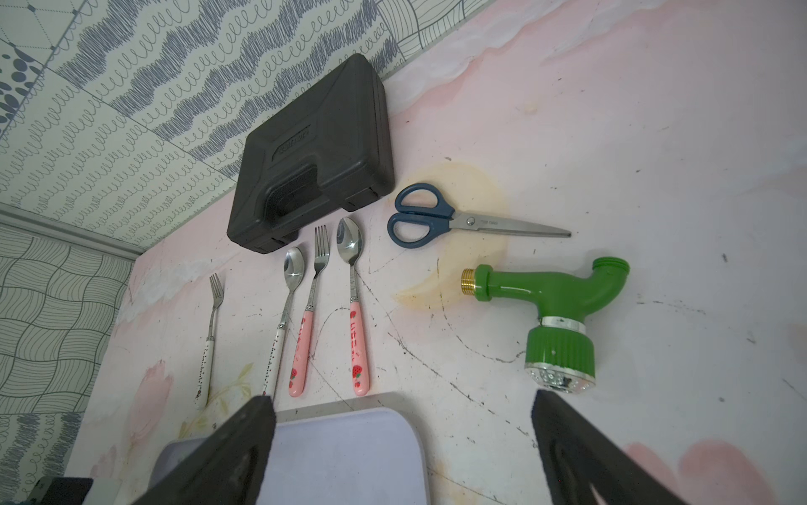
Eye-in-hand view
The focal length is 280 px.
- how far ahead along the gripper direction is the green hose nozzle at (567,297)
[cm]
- Approximately 9.0 cm.
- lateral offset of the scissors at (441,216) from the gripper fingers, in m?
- 0.039 m to the right, more or less.
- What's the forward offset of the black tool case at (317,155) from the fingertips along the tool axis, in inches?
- 10.7 in ahead.
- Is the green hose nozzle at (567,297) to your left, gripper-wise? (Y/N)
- N.
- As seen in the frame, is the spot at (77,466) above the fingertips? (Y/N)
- N.
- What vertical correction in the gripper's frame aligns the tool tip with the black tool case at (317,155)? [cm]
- The TCP, moving up or down in the gripper's frame to center on the black tool case at (317,155), needs to go 3.2 cm up.
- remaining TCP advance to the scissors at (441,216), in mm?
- About 198 mm.
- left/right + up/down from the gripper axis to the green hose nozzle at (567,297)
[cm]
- You'd move 10.8 cm to the right and 2.1 cm down.
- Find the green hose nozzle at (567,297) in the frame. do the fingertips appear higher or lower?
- In the frame, the fingertips appear lower than the green hose nozzle at (567,297).
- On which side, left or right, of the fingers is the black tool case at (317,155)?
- Should be left.
